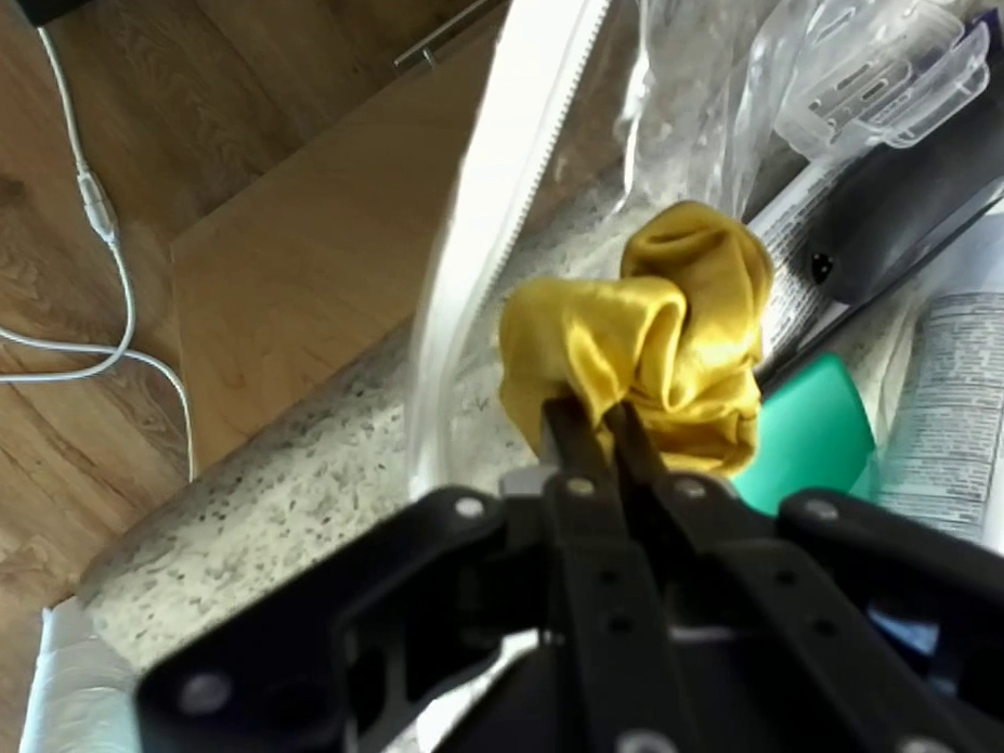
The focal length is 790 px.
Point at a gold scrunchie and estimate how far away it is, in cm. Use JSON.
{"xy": [652, 351], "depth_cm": 14.9}
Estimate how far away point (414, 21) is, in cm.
102.5
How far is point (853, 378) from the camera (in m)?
0.307
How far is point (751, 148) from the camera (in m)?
0.219
